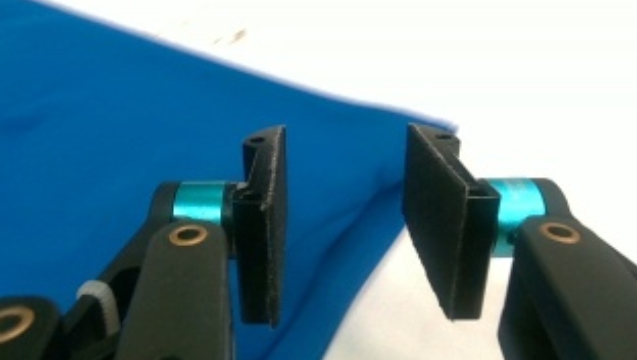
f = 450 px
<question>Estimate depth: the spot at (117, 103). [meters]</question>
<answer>roughly 0.240 meters</answer>
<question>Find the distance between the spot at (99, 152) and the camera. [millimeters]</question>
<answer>roughly 219 millimeters</answer>
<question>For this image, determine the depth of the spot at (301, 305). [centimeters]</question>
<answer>roughly 15.6 centimeters</answer>
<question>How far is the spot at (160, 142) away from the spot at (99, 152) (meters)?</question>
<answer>roughly 0.032 meters</answer>
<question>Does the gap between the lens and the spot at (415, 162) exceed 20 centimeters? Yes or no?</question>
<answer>no</answer>
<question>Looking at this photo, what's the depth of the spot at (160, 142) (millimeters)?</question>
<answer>roughly 218 millimeters</answer>
